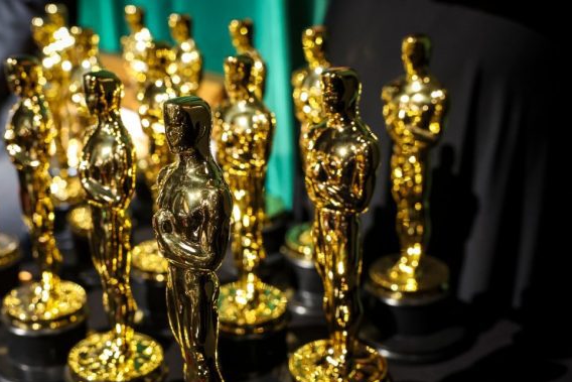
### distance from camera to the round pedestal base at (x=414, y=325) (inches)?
Around 50.4 in

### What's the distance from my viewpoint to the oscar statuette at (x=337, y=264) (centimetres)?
Around 111.6 cm

